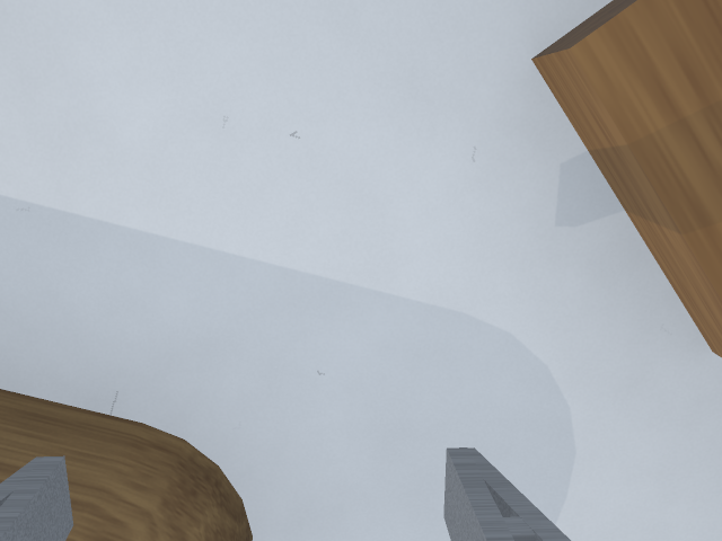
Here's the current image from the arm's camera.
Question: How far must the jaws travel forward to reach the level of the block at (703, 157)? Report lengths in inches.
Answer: 1.3 in

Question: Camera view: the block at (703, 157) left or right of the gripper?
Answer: right

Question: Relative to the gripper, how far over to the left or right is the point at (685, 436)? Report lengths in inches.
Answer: right by 4.2 in

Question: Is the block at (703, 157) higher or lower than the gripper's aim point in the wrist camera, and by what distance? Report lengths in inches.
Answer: up by 2.0 in

